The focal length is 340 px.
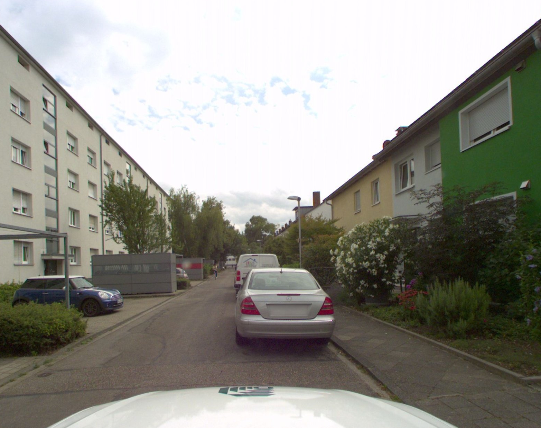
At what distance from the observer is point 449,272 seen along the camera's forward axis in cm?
775

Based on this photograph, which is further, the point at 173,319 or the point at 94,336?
the point at 173,319

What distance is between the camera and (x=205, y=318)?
897 cm

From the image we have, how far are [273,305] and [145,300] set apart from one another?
12.3m

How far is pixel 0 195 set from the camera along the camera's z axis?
1638 centimetres

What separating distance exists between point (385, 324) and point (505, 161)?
4931mm

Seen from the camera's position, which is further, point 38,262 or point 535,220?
point 38,262

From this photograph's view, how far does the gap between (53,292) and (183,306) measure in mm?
4463

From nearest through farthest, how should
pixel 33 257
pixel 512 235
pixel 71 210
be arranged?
pixel 512 235 → pixel 33 257 → pixel 71 210

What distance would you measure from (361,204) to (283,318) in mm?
14968

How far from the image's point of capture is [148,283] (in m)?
18.2

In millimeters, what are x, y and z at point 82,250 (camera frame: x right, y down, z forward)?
(-14789, 2771, 24876)

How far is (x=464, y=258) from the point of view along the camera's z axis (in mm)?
7697

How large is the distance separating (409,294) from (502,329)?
5.64 ft

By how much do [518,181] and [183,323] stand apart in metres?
8.65

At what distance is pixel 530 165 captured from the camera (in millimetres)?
8086

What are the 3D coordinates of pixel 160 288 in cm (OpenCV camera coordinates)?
(-631, 418, 1822)

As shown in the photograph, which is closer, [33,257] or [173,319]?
[173,319]

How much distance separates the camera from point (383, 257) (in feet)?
29.6

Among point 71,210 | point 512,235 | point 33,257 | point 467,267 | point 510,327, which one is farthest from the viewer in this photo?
point 71,210

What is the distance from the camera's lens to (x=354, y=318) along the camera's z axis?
8.35 m

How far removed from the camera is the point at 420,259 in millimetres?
8316

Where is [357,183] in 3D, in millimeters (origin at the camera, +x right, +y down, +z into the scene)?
(4870, -1611, 20150)
